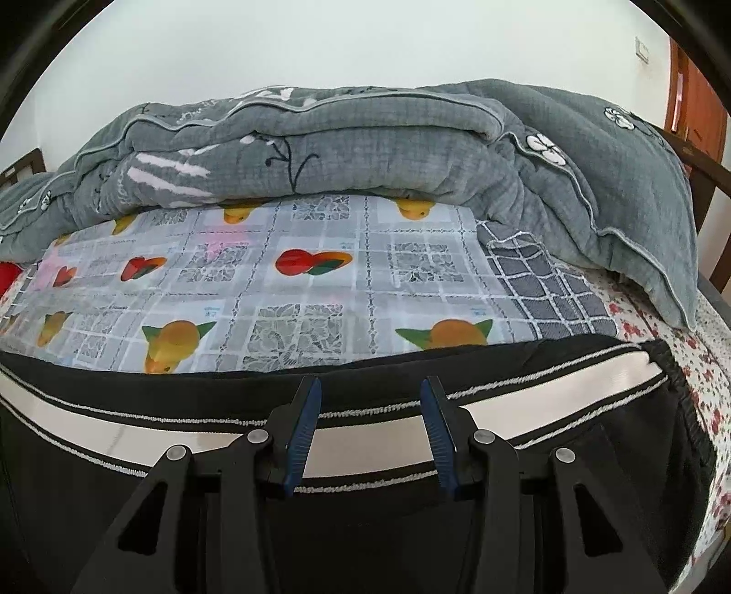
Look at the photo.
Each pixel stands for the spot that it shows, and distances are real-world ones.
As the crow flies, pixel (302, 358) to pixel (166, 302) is 17.1 centimetres.
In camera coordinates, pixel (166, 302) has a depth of 23.5 centimetres.
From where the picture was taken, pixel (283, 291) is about 25.5 centimetres away.
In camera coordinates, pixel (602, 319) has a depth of 23.0 centimetres.
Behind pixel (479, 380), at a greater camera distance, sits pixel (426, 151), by 14.3 centimetres.
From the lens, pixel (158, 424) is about 13.2 centimetres away.
